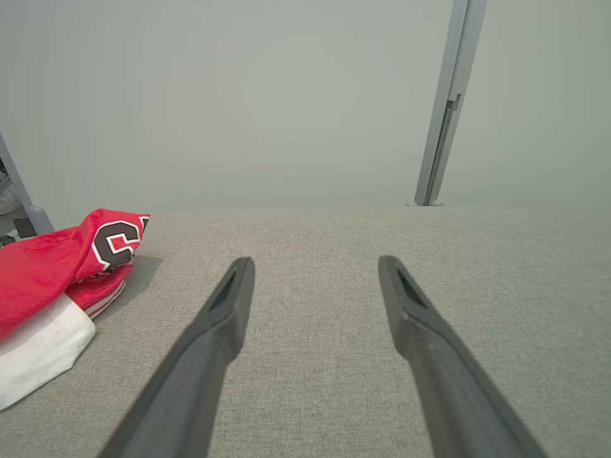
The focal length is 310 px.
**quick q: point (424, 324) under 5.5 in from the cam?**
Yes.

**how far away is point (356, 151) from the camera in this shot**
29.2 in.

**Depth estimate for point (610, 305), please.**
11.1 in.

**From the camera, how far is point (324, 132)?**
28.4 in.

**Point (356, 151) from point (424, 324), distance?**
27.8 in.

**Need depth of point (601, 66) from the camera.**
25.3 in.

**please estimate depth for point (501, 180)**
31.0 in.

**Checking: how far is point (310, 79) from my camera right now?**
26.3 in.

